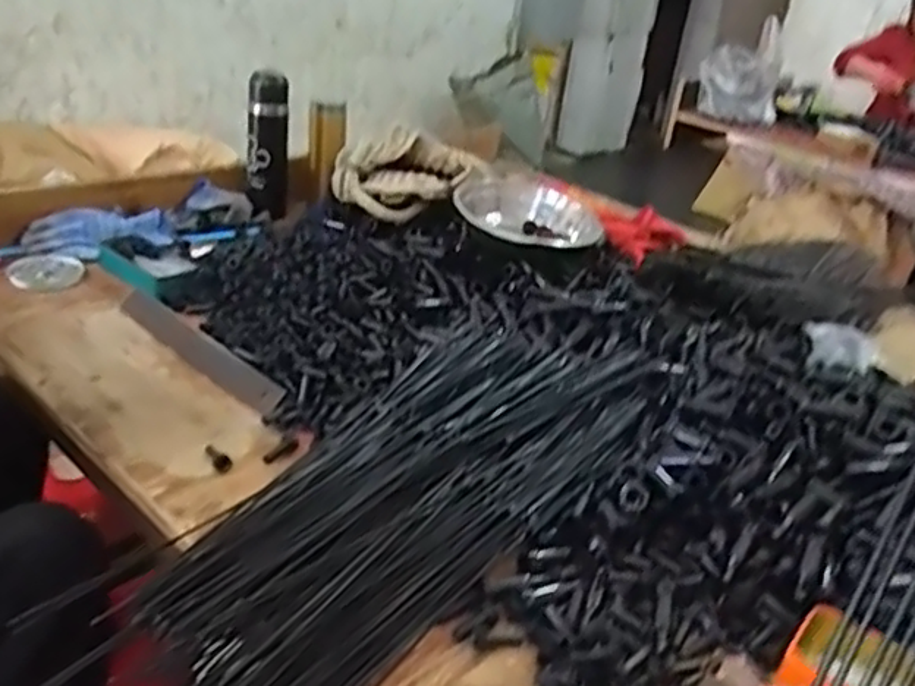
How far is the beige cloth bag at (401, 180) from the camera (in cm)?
132.7
